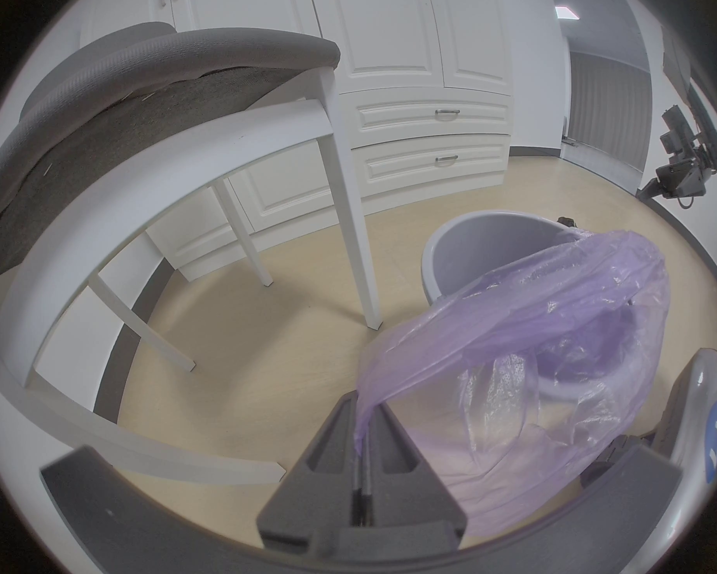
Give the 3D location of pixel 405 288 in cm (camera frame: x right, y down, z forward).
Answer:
(11.4, 0.3, 48.1)

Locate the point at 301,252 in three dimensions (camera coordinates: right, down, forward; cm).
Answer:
(-19.7, -12.1, 68.5)

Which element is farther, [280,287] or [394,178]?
[394,178]

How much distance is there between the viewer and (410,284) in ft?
1.592

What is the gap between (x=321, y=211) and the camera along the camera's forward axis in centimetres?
73.0

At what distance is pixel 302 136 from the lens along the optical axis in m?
0.146

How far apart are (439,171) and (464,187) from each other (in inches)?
7.10

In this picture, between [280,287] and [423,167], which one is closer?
[280,287]

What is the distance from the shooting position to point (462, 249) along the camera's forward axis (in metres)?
0.235

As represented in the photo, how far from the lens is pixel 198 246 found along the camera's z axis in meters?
0.640

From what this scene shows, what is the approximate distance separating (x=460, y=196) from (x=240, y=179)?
2.868 ft

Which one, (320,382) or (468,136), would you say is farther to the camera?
(468,136)

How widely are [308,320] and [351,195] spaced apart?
0.319m

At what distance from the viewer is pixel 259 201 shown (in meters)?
0.624

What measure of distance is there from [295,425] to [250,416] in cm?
9.9

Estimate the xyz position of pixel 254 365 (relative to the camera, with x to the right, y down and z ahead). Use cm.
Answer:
(-22.9, 17.2, 39.5)

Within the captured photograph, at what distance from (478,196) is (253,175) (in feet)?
2.962

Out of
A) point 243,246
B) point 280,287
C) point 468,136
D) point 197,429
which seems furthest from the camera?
point 468,136

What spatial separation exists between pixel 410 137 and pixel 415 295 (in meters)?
0.575

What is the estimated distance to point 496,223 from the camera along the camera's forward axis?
220 millimetres

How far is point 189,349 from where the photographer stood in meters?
0.461

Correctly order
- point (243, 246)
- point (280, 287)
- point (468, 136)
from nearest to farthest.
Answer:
point (243, 246)
point (280, 287)
point (468, 136)

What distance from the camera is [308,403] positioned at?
0.322 m
